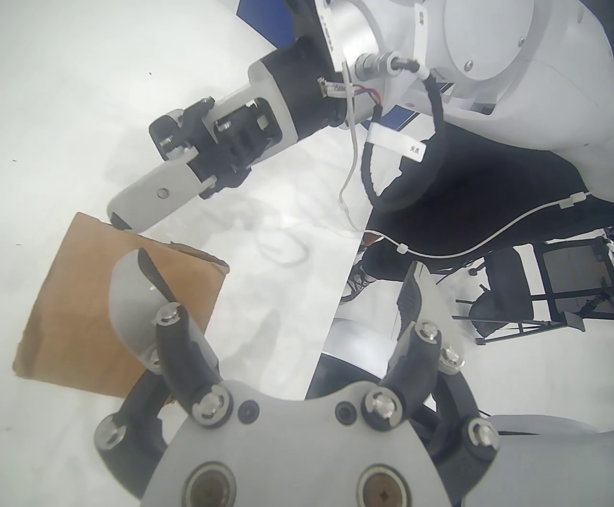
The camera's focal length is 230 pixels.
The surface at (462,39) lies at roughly 122 mm from the camera.
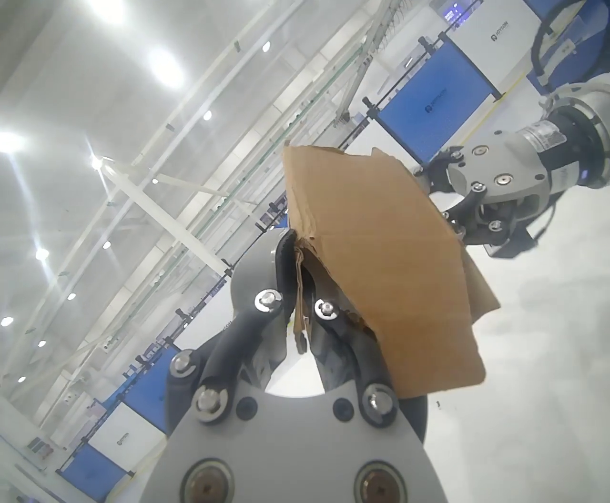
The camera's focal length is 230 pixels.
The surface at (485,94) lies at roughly 2835 mm from the camera.
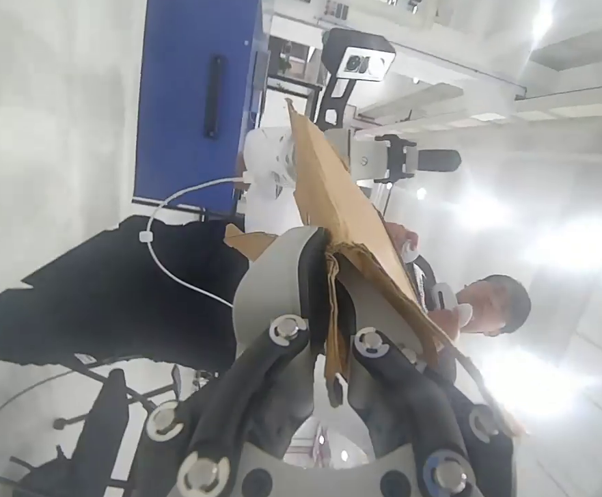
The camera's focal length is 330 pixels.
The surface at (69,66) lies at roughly 329 mm from the camera.
